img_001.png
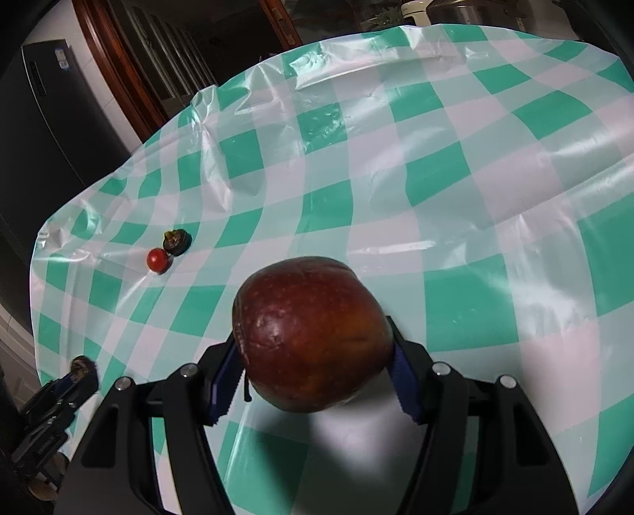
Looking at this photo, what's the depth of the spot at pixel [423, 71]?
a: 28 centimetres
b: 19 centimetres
b: 19 centimetres
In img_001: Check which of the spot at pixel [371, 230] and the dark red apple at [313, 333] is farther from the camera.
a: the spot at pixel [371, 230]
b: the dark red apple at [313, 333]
a: the spot at pixel [371, 230]
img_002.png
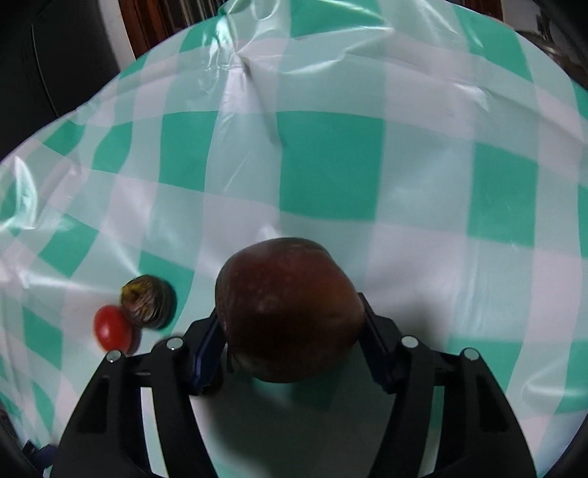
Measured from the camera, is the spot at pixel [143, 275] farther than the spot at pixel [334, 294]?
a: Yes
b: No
a: Yes
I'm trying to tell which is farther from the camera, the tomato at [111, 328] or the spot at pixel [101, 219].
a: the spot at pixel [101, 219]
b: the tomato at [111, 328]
a: the spot at pixel [101, 219]
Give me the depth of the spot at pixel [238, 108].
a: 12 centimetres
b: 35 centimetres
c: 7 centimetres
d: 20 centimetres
a: 12 centimetres
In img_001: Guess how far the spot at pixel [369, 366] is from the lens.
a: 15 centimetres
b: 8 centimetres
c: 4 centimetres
b: 8 centimetres
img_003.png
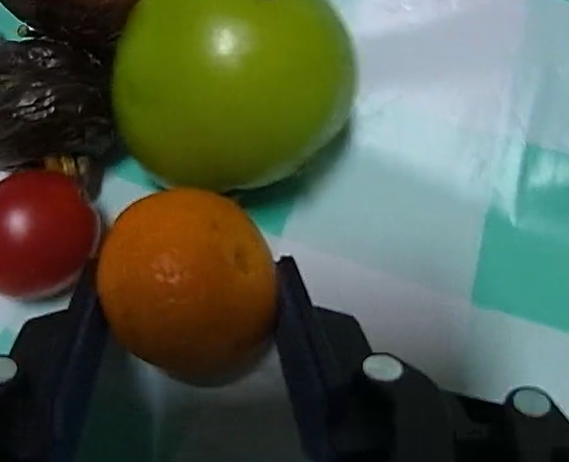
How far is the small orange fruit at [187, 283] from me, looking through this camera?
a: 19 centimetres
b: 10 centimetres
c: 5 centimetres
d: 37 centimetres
b: 10 centimetres
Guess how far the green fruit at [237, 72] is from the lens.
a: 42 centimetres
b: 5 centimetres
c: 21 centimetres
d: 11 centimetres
d: 11 centimetres
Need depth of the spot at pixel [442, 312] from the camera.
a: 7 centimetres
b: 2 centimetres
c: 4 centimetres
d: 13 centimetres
d: 13 centimetres
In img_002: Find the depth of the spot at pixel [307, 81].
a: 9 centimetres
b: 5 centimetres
a: 9 centimetres
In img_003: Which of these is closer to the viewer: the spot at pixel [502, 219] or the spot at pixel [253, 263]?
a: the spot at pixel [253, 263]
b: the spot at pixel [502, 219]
a: the spot at pixel [253, 263]
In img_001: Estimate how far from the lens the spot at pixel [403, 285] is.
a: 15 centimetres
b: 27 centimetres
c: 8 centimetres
a: 15 centimetres
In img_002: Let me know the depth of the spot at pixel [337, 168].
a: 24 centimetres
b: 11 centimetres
b: 11 centimetres
